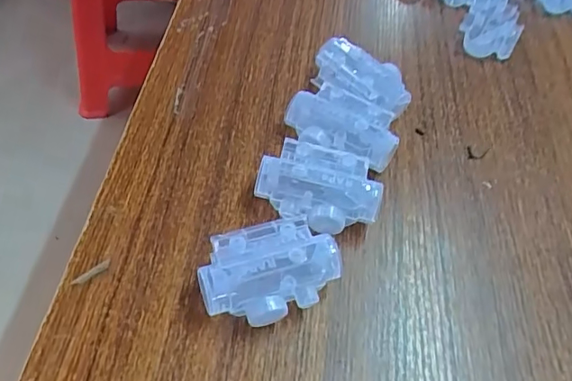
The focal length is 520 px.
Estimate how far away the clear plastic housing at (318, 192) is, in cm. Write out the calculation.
Edges: (257, 174), (380, 205)
Real size ≈ 7.2 cm
Size in pixels = sqrt((380 - 257)^2 + (205 - 174)^2) = 127 px
Distance = focal length * real size / size in pixels = 520 * 7.2 / 127 = 29.5 cm
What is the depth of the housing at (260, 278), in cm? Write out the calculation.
Edges: (197, 270), (341, 270)
Real size ≈ 7.3 cm
Size in pixels = 341 - 197 = 144 px
Distance = focal length * real size / size in pixels = 520 * 7.3 / 144 = 26.4 cm
